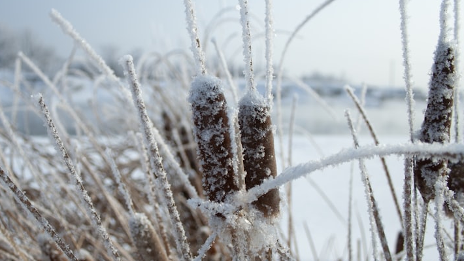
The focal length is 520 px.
Q1. Estimate, in the real 3D scene, the distance from the point at (216,167) to the brown seed pod at (436,121).
A1. about 24.1 centimeters

Q2. So how far away from us is the brown seed pod at (436,121) in this picture?
A2. about 53.4 centimeters

Q3. does the point at (216,167) sit further than 30 centimeters away from the lens
A3. yes

Q4. In this picture, how far from the camera is the point at (221,175)?
A4. about 48.4 centimeters

Q5. What distance separates the point at (221,175) from the point at (251,113)?
A5. about 6.4 centimeters

